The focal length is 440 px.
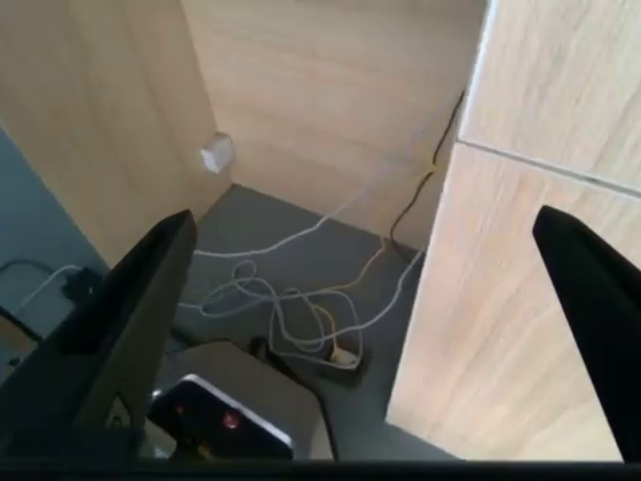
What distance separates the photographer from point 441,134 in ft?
2.825

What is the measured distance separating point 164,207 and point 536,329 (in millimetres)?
994

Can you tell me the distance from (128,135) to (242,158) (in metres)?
0.329

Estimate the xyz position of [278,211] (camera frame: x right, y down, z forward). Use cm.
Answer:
(-12.1, -8.2, 127.1)

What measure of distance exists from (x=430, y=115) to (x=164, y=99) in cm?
62.4

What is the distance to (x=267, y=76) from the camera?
97.3cm

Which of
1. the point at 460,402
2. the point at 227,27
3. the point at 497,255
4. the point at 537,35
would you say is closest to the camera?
the point at 537,35

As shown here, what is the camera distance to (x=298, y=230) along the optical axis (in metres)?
1.228

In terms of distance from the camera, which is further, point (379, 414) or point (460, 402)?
point (379, 414)

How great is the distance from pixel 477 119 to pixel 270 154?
926mm

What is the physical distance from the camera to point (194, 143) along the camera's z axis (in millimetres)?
1186

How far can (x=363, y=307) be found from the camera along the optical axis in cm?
108.6

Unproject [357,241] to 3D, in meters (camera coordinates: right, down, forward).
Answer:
(0.100, 0.002, 1.187)

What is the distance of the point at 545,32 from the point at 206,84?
99.1 centimetres

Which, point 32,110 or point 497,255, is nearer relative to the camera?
point 497,255

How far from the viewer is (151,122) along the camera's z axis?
1037 mm

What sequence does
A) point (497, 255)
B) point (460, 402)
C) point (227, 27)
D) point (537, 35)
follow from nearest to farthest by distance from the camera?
point (537, 35) < point (497, 255) < point (460, 402) < point (227, 27)

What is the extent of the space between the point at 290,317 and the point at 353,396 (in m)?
0.244

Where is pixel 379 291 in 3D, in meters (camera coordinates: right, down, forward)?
(0.150, 0.130, 1.101)

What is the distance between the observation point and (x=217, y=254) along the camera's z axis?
4.003 feet

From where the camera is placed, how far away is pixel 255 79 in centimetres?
99.6

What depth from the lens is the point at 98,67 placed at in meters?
0.874
